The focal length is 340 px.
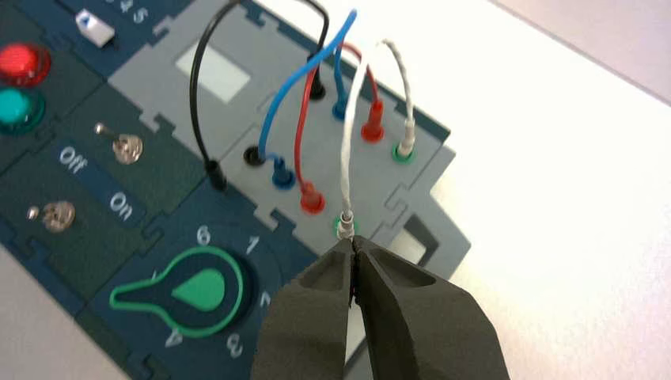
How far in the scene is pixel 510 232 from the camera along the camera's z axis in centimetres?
27.8

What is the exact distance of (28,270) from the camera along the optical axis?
0.614ft

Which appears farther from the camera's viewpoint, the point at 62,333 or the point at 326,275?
the point at 62,333

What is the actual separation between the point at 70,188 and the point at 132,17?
0.411 ft

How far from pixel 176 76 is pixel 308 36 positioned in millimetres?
91

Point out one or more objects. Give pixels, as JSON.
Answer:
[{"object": "black wire", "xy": [194, 84]}, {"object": "white wire", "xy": [348, 158]}, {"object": "red looped wire", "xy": [298, 131]}, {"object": "blue looped wire", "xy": [286, 87]}]

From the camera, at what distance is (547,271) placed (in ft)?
0.88

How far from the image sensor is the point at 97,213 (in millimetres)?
195

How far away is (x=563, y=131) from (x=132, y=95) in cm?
35.0

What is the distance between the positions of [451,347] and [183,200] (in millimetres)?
172

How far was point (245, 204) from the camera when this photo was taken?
0.20 m

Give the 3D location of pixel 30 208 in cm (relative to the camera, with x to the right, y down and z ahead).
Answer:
(-17.8, 1.2, 19.6)

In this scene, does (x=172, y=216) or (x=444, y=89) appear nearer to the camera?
(x=172, y=216)

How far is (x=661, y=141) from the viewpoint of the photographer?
0.983 ft

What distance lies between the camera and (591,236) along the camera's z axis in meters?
0.28

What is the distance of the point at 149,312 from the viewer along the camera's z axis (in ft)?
0.58

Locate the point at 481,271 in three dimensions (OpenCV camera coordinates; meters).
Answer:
(0.119, 0.067, 0.270)

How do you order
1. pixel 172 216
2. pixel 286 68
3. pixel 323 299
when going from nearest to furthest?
pixel 323 299, pixel 172 216, pixel 286 68
